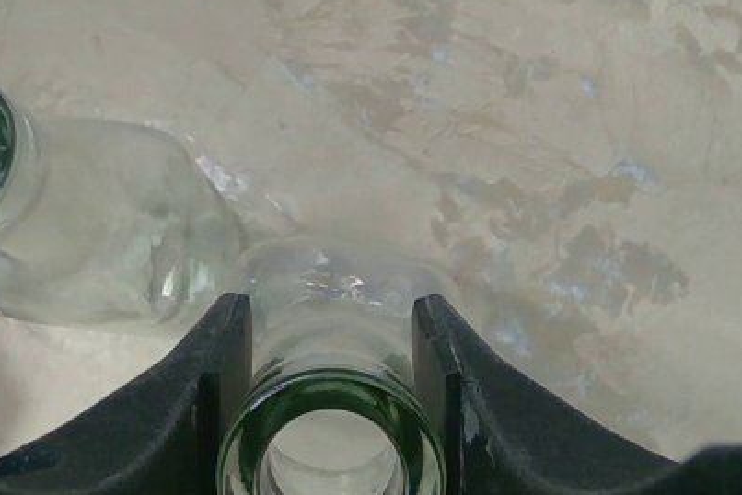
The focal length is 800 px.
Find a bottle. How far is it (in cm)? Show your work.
Pixel: (330, 459)
Edges: (241, 408), (426, 419)
Size in pixels = √((426 − 241)² + (419 − 408)²) = 185 px
Real size ≈ 2.7 cm
Distance = focal length × real size / size in pixels = 800 × 2.7 / 185 = 11.7 cm
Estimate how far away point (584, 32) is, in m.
0.408
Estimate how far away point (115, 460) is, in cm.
7.4
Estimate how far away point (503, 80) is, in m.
0.405
